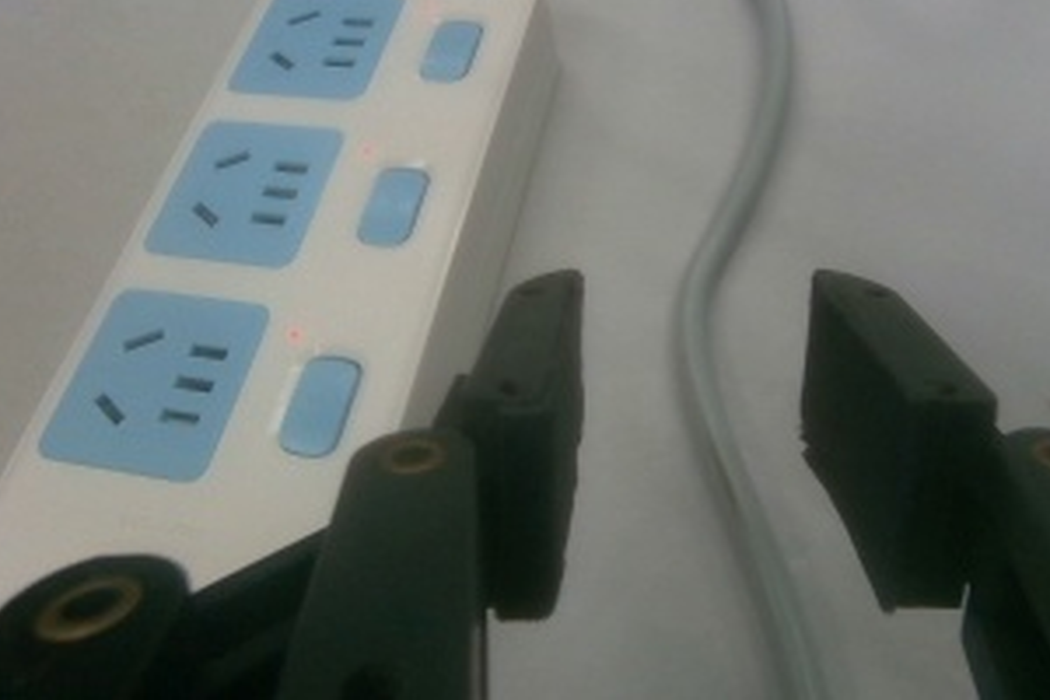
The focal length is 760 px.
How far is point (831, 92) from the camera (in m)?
0.191
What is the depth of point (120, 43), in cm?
22.5
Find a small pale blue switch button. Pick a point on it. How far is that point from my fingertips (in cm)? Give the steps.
Where the fingertips would meet: at (688, 324), depth: about 11.2 cm
Small pale blue switch button: at (316, 411), depth: about 13.4 cm
Forward = object depth - fingertip depth = 13.4 - 11.2 = 2.2 cm
Right of the fingertips: about -6.4 cm
Down from the fingertips: about 1.7 cm
Total distance = sqrt(forward^2 + right^2 + down^2) = sqrt(2.2^2 + (-6.4)^2 + 1.7^2) = 7.0 cm
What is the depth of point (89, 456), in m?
0.133
